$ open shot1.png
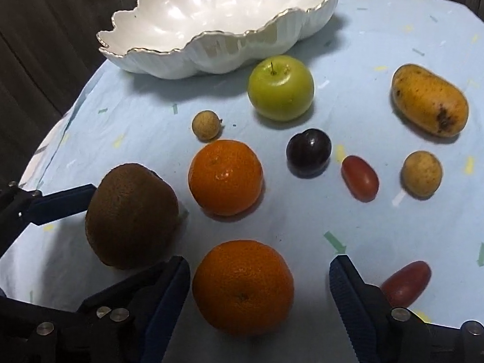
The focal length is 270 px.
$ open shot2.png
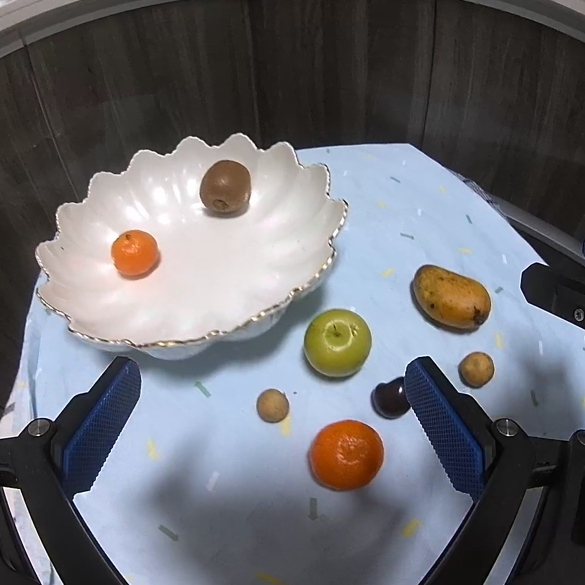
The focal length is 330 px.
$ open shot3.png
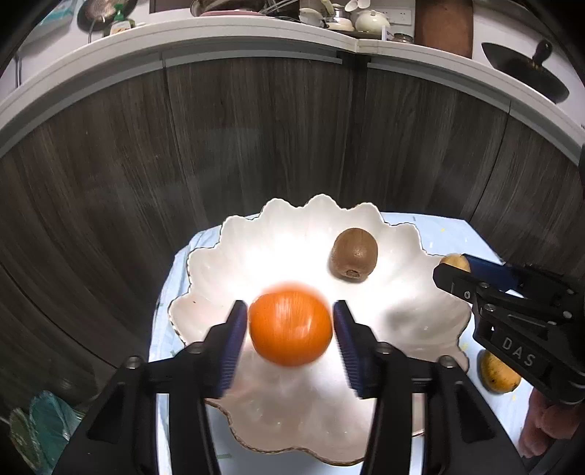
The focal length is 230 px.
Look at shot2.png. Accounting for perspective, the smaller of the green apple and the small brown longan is the small brown longan.
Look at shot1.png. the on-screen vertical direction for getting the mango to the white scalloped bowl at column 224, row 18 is up
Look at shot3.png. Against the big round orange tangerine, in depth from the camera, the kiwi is farther.
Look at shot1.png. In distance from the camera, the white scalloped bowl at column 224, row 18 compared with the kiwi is farther.
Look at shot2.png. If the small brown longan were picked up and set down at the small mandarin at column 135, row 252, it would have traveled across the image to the left.
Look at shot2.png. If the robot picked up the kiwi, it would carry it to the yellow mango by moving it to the right in the frame.
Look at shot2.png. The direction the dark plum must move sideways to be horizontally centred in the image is left.
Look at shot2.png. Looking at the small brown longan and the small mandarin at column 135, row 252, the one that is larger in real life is the small mandarin.
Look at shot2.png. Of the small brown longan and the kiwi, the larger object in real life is the kiwi.
